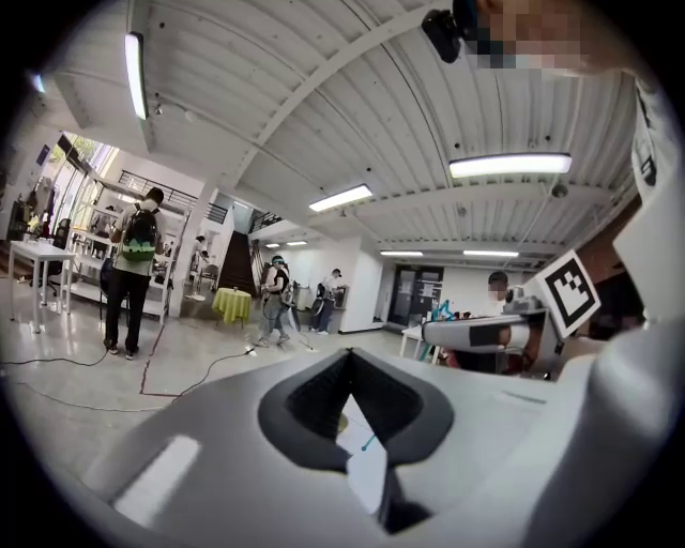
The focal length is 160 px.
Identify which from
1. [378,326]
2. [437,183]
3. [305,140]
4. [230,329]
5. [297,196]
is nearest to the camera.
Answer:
[305,140]

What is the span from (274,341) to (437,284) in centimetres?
499.7

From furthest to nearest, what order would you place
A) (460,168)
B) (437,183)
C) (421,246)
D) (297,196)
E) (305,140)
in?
(421,246) > (297,196) > (437,183) > (305,140) > (460,168)

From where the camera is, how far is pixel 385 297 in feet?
18.153

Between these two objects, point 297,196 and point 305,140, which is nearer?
point 305,140

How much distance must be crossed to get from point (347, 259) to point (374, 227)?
1159mm

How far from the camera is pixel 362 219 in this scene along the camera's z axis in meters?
3.586

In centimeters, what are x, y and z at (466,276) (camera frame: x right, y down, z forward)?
(386.4, 14.1, 444.9)

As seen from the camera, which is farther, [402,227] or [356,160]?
[402,227]

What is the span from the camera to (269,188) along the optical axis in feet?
9.513

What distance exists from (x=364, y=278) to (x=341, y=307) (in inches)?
41.25

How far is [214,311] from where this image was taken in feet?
8.814

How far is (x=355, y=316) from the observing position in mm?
4399

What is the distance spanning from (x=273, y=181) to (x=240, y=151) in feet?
2.691

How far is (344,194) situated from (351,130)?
2.663 feet

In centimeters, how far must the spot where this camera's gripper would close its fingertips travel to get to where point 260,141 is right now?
237.6

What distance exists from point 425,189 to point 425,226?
1.194m

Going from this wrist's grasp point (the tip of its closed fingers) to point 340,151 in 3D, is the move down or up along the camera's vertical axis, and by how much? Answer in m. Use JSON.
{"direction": "up", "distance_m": 1.587}

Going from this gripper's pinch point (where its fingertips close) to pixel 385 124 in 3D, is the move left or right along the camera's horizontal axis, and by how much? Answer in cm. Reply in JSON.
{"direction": "right", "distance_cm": 41.0}

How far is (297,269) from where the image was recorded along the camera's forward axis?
5.504 m

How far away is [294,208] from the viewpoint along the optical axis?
3607mm

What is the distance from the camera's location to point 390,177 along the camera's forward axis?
2.052 meters

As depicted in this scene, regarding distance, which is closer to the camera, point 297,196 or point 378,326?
point 297,196

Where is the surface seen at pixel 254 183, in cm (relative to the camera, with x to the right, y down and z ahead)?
(-180.3, -177.0, 273.4)

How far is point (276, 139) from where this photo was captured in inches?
65.23

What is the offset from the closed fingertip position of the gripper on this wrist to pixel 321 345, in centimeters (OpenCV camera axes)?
(-46.3, 138.1, 288.4)

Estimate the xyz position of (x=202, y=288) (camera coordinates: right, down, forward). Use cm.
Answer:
(-409.9, 46.9, 377.4)
